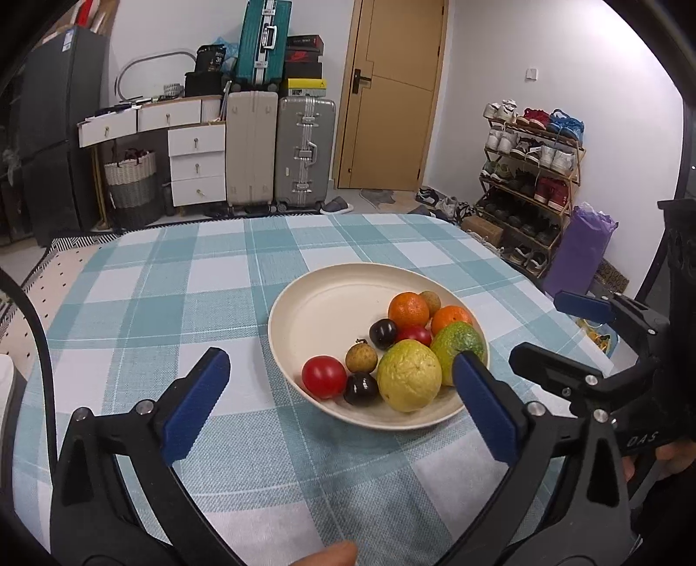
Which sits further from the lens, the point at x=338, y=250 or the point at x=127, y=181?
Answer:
point at x=127, y=181
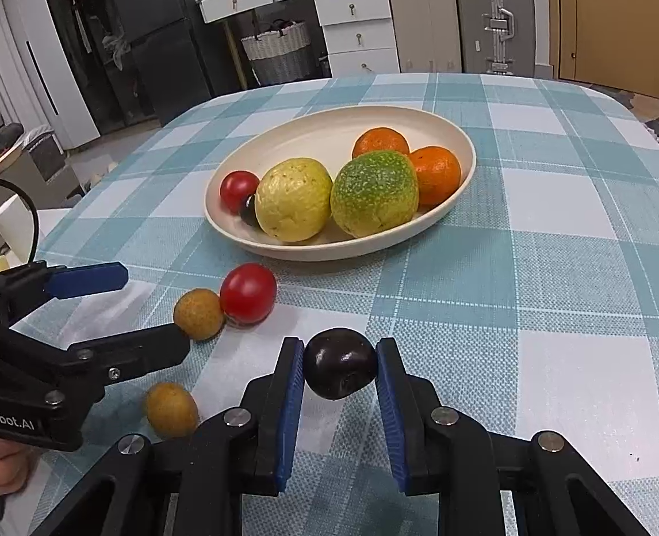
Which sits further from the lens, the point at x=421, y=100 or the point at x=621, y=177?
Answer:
point at x=421, y=100
